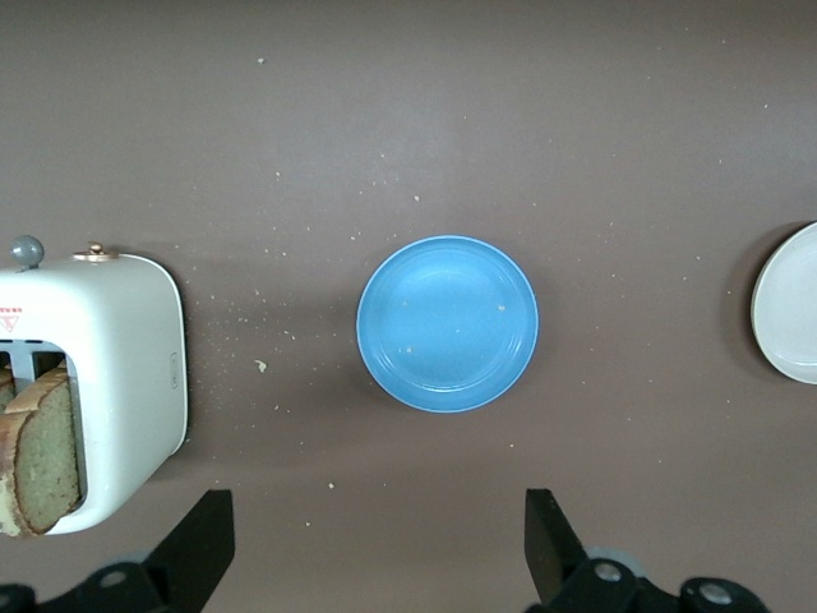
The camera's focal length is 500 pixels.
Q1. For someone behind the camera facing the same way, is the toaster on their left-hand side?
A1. yes

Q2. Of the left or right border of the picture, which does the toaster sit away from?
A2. right

